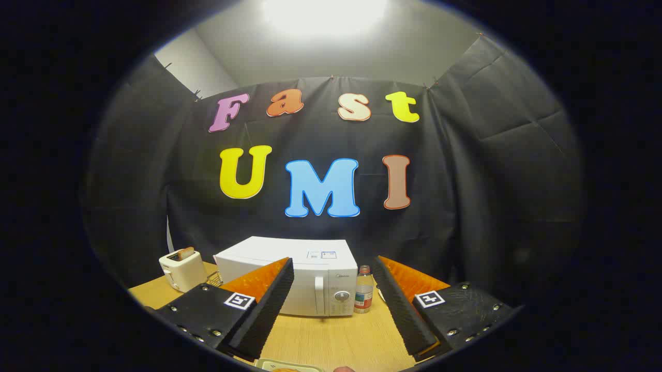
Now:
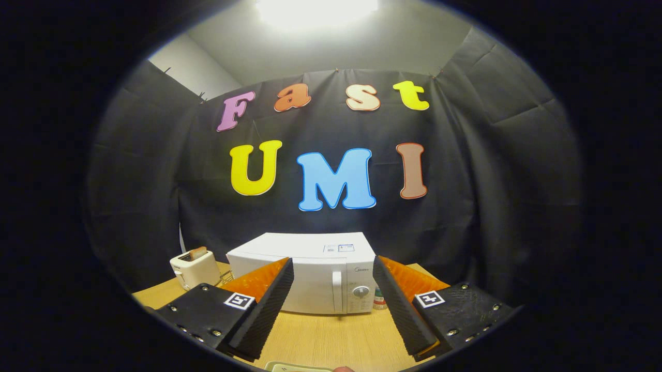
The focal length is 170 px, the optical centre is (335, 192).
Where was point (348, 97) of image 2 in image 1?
[340, 106]
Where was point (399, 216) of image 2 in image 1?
[382, 225]
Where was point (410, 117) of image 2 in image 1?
[399, 129]
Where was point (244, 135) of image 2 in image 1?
[235, 138]
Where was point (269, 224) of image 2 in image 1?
[255, 228]
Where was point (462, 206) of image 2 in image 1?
[444, 217]
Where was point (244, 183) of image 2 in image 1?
[232, 186]
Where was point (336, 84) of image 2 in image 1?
[329, 92]
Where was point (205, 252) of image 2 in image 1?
[193, 253]
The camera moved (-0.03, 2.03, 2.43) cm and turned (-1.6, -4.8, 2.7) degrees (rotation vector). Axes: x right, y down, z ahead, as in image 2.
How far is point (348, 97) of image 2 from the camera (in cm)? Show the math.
Match in image 1: (340, 106)
Lens distortion: too large to triangulate
Estimated depth ≈ 80.6 cm
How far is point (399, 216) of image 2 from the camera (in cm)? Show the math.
Match in image 1: (382, 225)
Lens distortion: too large to triangulate
Estimated depth ≈ 71.1 cm
